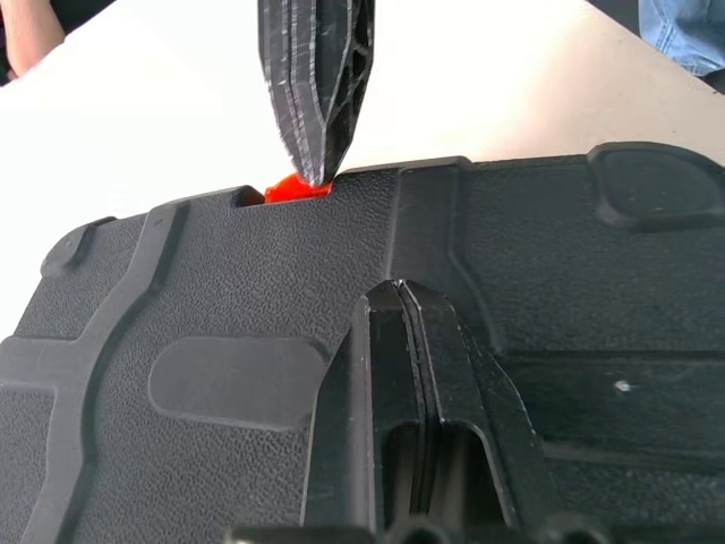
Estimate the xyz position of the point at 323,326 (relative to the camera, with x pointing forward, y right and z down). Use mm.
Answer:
(106, -9, 13)

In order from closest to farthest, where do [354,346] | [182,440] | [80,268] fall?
1. [354,346]
2. [182,440]
3. [80,268]

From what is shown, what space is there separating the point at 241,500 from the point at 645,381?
81mm

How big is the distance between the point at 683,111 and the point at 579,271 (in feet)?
0.377

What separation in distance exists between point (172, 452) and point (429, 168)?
0.308ft

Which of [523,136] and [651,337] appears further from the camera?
[523,136]

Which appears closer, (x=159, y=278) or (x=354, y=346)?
(x=354, y=346)

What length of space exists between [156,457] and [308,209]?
7.3 centimetres

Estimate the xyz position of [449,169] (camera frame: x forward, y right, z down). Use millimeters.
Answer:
(116, 22, -27)

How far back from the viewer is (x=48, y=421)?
0.125m

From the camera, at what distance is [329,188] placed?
0.436ft

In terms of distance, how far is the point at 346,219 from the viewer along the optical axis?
120 mm

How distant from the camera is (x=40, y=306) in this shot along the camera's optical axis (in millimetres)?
160

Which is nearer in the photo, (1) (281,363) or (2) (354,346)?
(2) (354,346)

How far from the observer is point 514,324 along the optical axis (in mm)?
93

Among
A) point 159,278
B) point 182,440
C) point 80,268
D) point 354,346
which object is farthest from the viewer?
point 80,268

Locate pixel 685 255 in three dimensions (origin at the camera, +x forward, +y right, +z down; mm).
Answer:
(89, 65, -4)

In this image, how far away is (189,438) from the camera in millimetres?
103

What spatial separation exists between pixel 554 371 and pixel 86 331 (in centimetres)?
13.3

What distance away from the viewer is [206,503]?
0.307 ft

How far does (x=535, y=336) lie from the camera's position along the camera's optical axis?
91mm

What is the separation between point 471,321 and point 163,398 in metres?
0.078

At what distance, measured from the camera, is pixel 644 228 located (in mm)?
95
